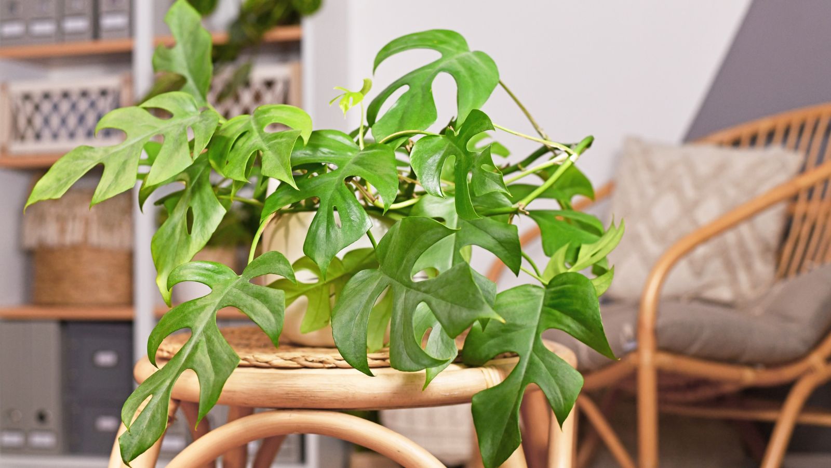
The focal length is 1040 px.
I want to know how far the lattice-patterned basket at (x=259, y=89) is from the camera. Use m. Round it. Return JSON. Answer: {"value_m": 2.2}
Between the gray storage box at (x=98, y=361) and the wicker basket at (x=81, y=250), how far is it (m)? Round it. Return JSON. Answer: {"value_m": 0.2}
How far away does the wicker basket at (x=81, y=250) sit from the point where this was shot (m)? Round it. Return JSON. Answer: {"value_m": 2.2}
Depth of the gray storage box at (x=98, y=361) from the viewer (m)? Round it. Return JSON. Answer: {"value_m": 2.2}
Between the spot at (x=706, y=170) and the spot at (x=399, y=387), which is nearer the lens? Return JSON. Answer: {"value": "spot at (x=399, y=387)"}
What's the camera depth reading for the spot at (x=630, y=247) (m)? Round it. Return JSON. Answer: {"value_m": 2.0}
